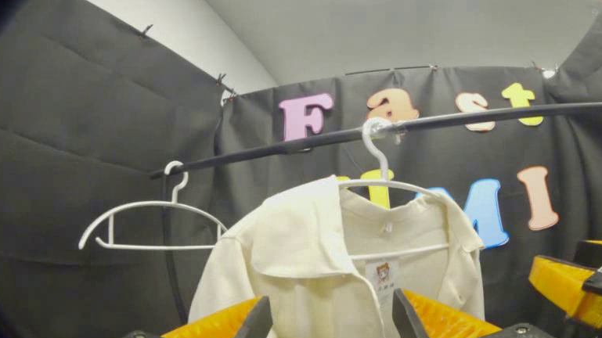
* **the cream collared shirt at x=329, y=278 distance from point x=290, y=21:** 284.5 cm.
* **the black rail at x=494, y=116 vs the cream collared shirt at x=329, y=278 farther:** The black rail.
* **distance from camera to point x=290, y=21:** 229.2 cm.
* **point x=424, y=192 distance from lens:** 34.4 cm.
